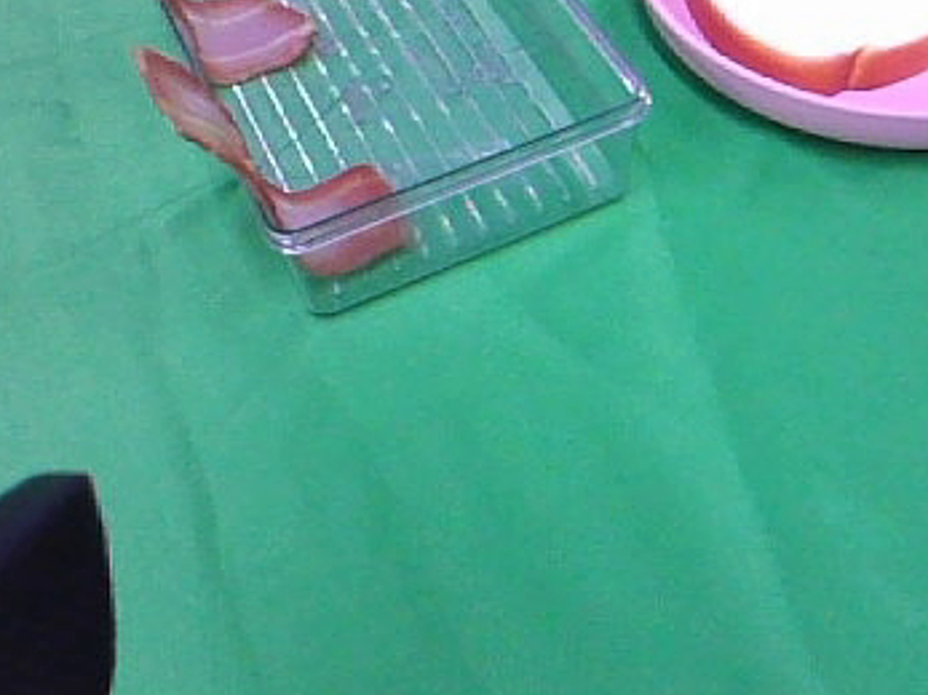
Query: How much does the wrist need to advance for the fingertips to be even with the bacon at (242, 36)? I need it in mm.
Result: 418 millimeters
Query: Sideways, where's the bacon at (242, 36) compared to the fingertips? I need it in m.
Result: 0.122 meters to the left
